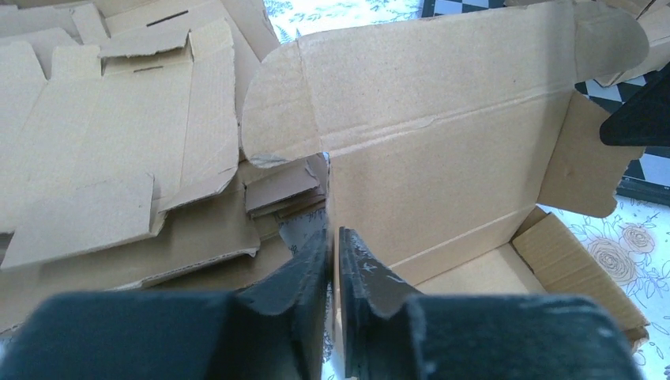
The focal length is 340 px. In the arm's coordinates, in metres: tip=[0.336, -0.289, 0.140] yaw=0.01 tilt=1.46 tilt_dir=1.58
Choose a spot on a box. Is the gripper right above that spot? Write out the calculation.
Box: pixel (461, 146)
Spot straight below the gripper: (324, 287)
Gap right in the picture ≈ 0.071 m
Gap up in the picture ≈ 0.057 m
Picture right, in the arm's axes = (cos(yaw), sin(yaw)) = (cos(0.01), sin(0.01)) = (1.000, 0.010)
Picture up, in the arm's axes = (-sin(yaw), cos(yaw)) = (-0.010, 1.000)
Move = gap right * picture right + gap up * picture up = 0.071 * (1.000, 0.010) + 0.057 * (-0.010, 1.000) = (0.070, 0.058) m
Target = tip + move = (0.336, -0.289) + (0.070, 0.058) = (0.406, -0.231) m
Distance to move = sqrt(0.070^2 + 0.058^2) = 0.091 m
Lined up (within 0.02 m)? 0.091 >= 0.02, so no
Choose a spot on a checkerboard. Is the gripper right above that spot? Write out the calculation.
Checkerboard: pixel (645, 184)
Spot straight below the gripper: (324, 287)
Gap right in the picture ≈ 0.295 m
Gap up in the picture ≈ 0.113 m
Picture right, in the arm's axes = (cos(yaw), sin(yaw)) = (cos(0.01), sin(0.01)) = (1.000, 0.010)
Picture up, in the arm's axes = (-sin(yaw), cos(yaw)) = (-0.010, 1.000)
Move = gap right * picture right + gap up * picture up = 0.295 * (1.000, 0.010) + 0.113 * (-0.010, 1.000) = (0.294, 0.116) m
Target = tip + move = (0.336, -0.289) + (0.294, 0.116) = (0.630, -0.173) m
Distance to move = sqrt(0.294^2 + 0.116^2) = 0.316 m
Lined up (within 0.02 m)? 0.316 >= 0.02, so no
